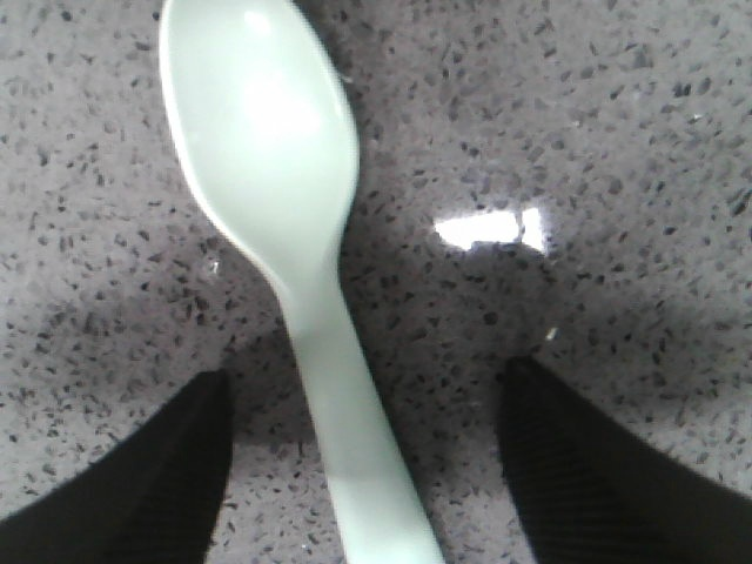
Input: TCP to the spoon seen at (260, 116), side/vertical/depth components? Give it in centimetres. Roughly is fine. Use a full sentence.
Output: To touch the spoon seen at (260, 116), the robot must shift its gripper 2 cm left, 6 cm up and 0 cm forward.
